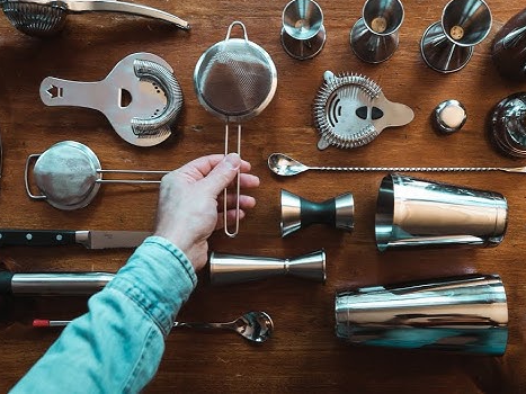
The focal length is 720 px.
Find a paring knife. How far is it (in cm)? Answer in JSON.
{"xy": [67, 238], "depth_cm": 73.9}
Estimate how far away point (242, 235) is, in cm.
75.1
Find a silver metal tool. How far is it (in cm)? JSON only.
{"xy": [296, 167], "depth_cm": 74.7}
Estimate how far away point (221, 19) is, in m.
0.76
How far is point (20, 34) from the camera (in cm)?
76.4
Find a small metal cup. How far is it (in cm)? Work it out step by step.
Location: (427, 315)
Opposite edges: (337, 315), (506, 315)
Size in the image = 506 - 337 = 169 px
True size ~ 16.6 cm
Depth = focal length * true size / size in the image = 720 * 16.6 / 169 = 70.7 cm
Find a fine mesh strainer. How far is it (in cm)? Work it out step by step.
Location: (234, 89)
Opposite edges: (230, 235), (237, 21)
Size in the image = sqrt((237 - 230)**2 + (235 - 21)**2) = 214 px
True size ~ 21.6 cm
Depth = focal length * true size / size in the image = 720 * 21.6 / 214 = 72.7 cm
